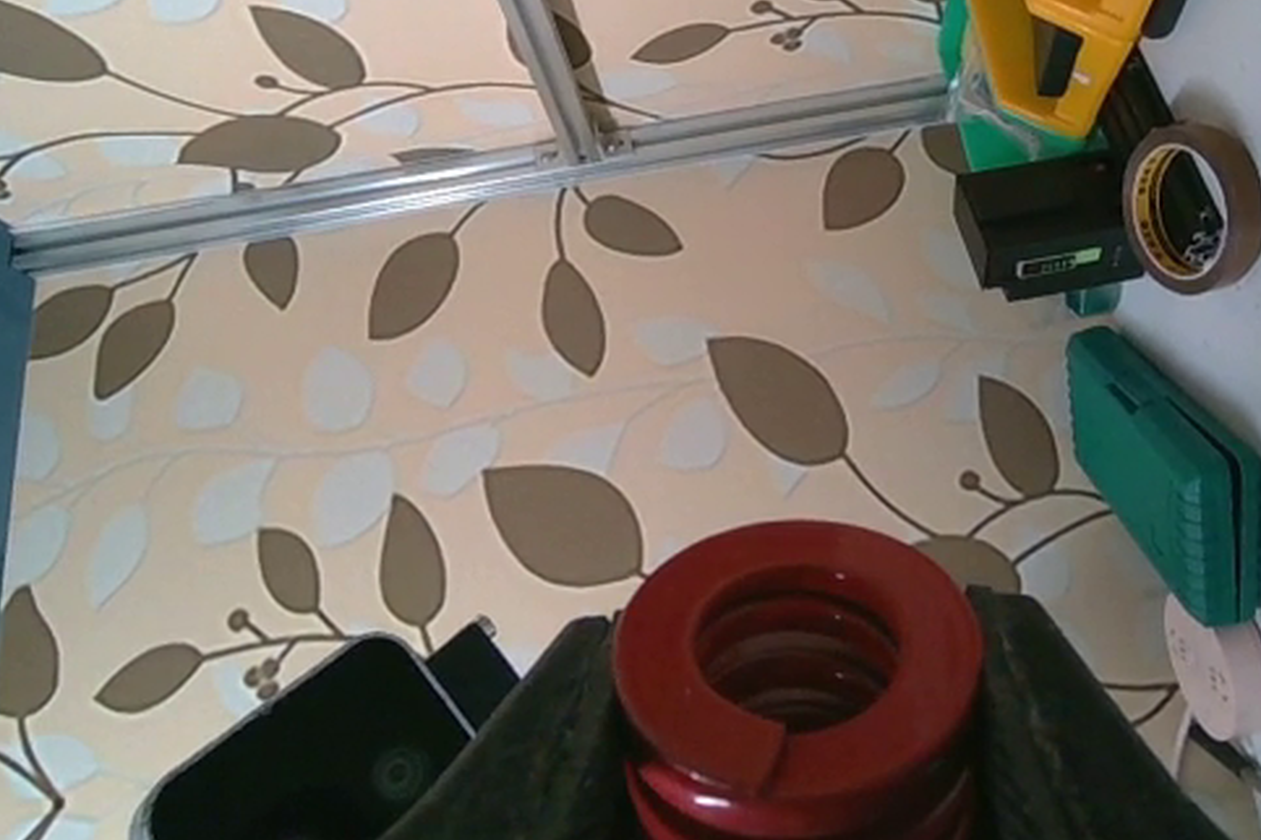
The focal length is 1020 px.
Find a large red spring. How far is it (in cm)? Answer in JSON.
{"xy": [797, 661], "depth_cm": 9.4}
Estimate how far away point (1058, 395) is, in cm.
85.5
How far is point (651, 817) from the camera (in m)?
0.078
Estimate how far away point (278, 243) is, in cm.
92.0
